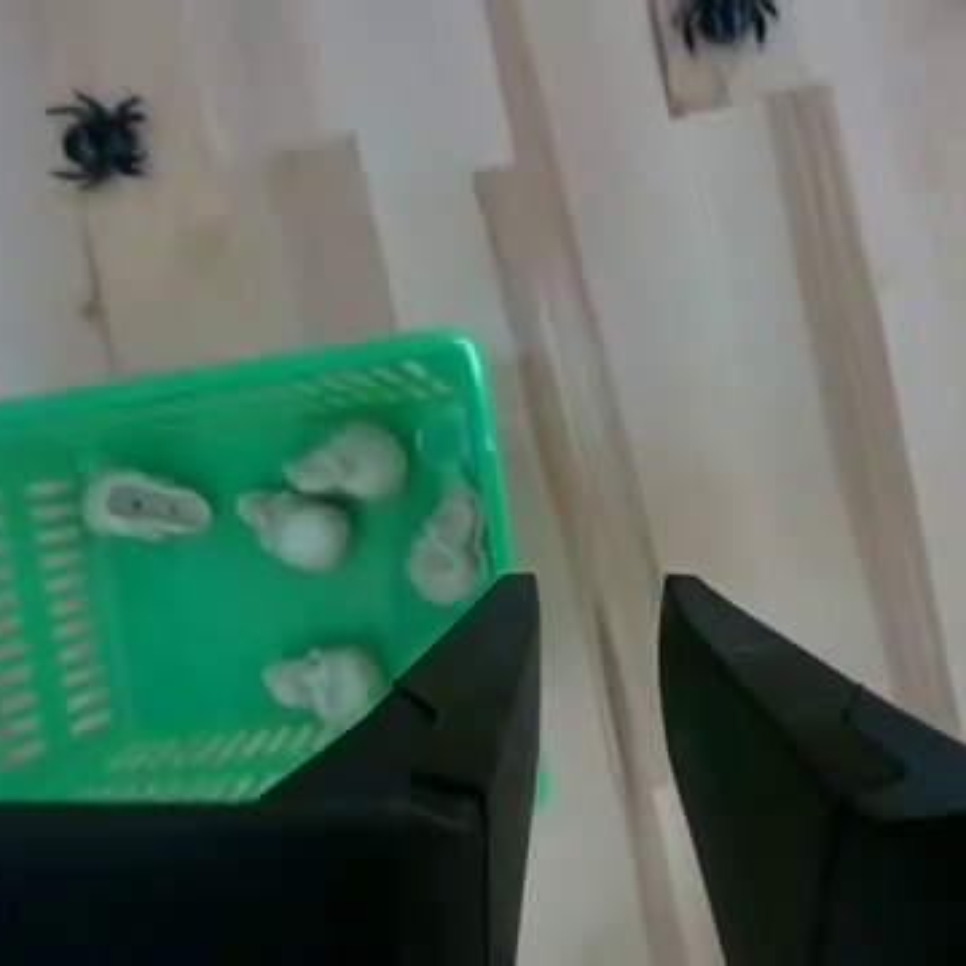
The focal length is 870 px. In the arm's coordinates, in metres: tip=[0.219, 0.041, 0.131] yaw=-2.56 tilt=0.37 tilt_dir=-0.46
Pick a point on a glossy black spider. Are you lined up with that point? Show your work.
Glossy black spider: at (100, 138)
Spot straight below the gripper: (660, 524)
Error right in the picture ≈ -0.164 m
Error up in the picture ≈ 0.111 m
Picture right, in the arm's axes = (cos(yaw), sin(yaw)) = (cos(-2.56), sin(-2.56)) = (-0.836, -0.549)
Picture up, in the arm's axes = (-sin(yaw), cos(yaw)) = (0.549, -0.836)
Move = error right × picture right + error up × picture up = -0.164 × (-0.836, -0.549) + 0.111 × (0.549, -0.836) = (0.198, -0.003) m
Goal = tip + move = (0.219, 0.041) + (0.198, -0.003) = (0.417, 0.038) m
Distance to move = √(0.198² + (-0.003)²) = 0.198 m
Lined up (within 0.02 m)? 0.198 ≥ 0.02, so no
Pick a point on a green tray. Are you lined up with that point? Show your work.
Green tray: at (100, 639)
Spot straight below the gripper: (660, 524)
Error right in the picture ≈ -0.166 m
Error up in the picture ≈ -0.038 m
Picture right, in the arm's axes = (cos(yaw), sin(yaw)) = (cos(-2.56), sin(-2.56)) = (-0.836, -0.549)
Picture up, in the arm's axes = (-sin(yaw), cos(yaw)) = (0.549, -0.836)
Move = error right × picture right + error up × picture up = -0.166 × (-0.836, -0.549) + (-0.038) × (0.549, -0.836) = (0.118, 0.123) m
Goal = tip + move = (0.219, 0.041) + (0.118, 0.123) = (0.337, 0.164) m
Distance to move = √(0.118² + 0.123²) = 0.170 m
Lined up (within 0.02 m)? 0.170 ≥ 0.02, so no
